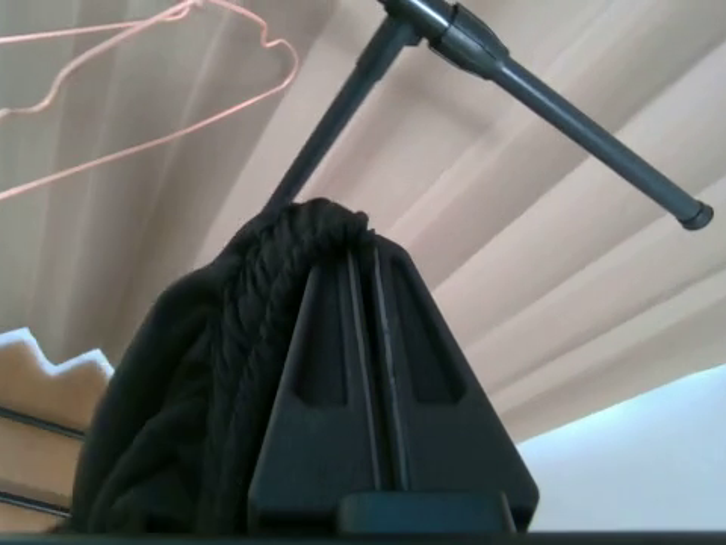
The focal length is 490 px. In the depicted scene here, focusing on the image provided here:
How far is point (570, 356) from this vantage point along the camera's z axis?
3.501 ft

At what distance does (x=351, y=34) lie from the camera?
0.585 meters

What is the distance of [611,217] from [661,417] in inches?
22.32

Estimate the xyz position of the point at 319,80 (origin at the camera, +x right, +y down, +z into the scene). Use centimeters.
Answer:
(-5.5, -24.8, 63.2)

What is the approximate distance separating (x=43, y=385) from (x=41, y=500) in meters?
0.261

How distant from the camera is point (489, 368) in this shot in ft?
3.676

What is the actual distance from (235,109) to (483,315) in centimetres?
59.6

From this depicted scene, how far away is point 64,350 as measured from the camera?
114.5cm

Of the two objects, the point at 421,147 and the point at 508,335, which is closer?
the point at 421,147

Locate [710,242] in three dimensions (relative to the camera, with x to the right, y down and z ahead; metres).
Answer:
(0.549, -0.047, 0.814)

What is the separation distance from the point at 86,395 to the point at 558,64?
120.2cm

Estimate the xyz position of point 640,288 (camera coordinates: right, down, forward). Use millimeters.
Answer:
(487, 28, 897)

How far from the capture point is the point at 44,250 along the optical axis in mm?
922

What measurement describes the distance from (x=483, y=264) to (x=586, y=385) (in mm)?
503

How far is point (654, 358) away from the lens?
3.467 ft

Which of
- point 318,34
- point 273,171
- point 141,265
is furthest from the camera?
point 141,265

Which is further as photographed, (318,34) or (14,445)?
(14,445)

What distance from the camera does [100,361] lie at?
1.219 meters

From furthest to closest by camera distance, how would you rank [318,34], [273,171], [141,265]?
[141,265] > [273,171] > [318,34]

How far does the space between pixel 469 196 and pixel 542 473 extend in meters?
0.850

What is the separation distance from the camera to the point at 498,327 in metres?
1.002

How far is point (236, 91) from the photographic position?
0.660 meters
